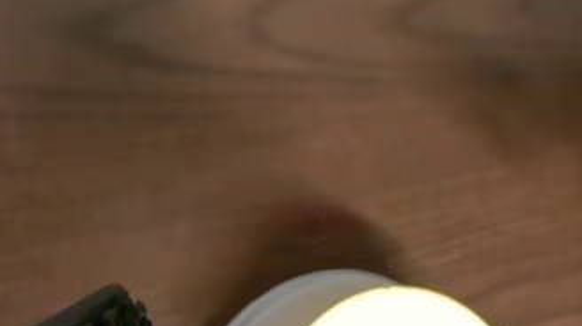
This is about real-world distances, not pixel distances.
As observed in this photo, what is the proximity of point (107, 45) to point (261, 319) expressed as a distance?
0.558 feet

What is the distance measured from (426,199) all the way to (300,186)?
8.2cm

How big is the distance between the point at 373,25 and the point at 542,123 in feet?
0.49

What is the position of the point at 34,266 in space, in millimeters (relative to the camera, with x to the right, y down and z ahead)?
(-112, 45, 283)

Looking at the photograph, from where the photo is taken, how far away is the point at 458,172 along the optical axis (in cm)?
37.1

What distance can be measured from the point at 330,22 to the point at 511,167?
0.16 m

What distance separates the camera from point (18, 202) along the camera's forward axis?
0.29m

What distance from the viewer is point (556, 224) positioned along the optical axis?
1.251 feet

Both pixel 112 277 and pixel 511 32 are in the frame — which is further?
pixel 511 32

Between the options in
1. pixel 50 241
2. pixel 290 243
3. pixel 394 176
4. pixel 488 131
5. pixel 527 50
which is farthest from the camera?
pixel 527 50

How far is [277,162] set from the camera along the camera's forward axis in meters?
0.34

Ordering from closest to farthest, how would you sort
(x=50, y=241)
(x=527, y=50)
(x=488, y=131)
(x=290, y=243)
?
(x=50, y=241)
(x=290, y=243)
(x=488, y=131)
(x=527, y=50)

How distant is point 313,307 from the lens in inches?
10.34

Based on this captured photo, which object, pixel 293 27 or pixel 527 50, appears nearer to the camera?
pixel 293 27

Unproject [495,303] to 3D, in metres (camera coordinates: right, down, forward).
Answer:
(0.126, 0.087, 0.346)

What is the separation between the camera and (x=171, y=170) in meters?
0.32

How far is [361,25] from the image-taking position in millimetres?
387

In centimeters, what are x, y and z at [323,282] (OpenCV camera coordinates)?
(1.7, 5.7, 28.2)

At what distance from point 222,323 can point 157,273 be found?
0.131ft

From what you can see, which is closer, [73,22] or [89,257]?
[89,257]

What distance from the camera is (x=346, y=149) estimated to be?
35.1 centimetres

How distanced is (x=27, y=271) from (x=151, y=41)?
0.13 m

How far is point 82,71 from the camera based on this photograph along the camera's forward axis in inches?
12.58
